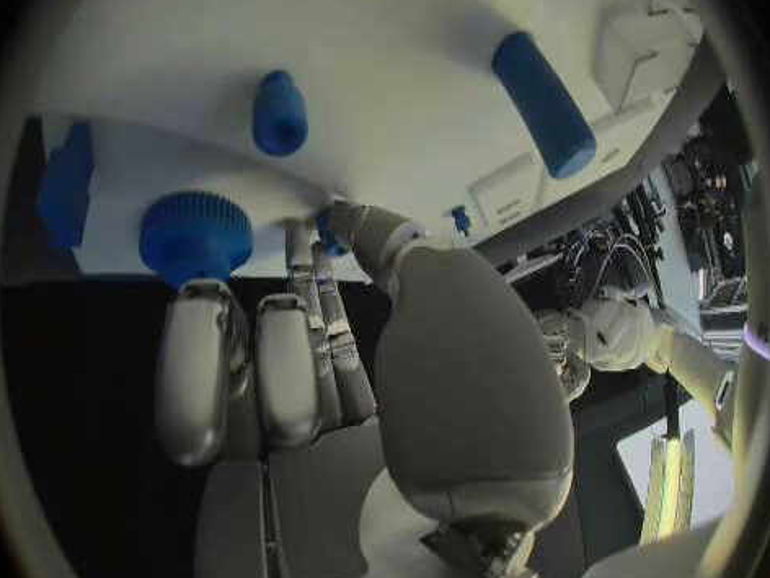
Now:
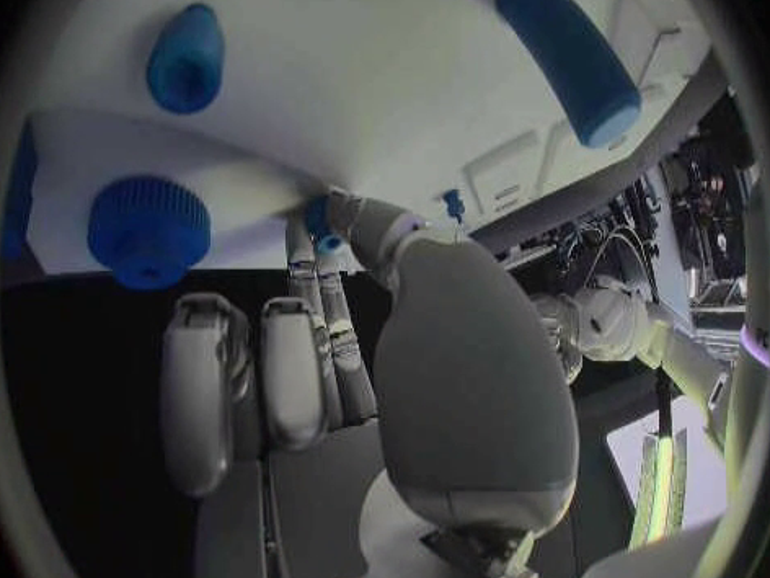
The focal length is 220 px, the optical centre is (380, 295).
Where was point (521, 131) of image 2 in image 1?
[519, 153]
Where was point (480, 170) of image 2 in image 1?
[484, 188]
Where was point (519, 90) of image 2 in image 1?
[515, 121]
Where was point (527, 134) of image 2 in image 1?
[524, 156]
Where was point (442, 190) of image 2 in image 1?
[450, 207]
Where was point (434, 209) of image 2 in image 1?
[443, 224]
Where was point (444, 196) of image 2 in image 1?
[452, 212]
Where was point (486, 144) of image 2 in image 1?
[489, 166]
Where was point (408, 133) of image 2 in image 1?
[422, 162]
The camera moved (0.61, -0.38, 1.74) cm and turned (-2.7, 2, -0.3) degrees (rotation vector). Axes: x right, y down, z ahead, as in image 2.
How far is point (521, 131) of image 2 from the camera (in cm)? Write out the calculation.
In image 1: (519, 153)
Lens distortion: too large to triangulate
Depth by eye ≈ 10.0 cm
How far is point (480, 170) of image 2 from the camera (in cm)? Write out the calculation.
In image 1: (484, 188)
Lens distortion: too large to triangulate
Depth by eye ≈ 12.4 cm
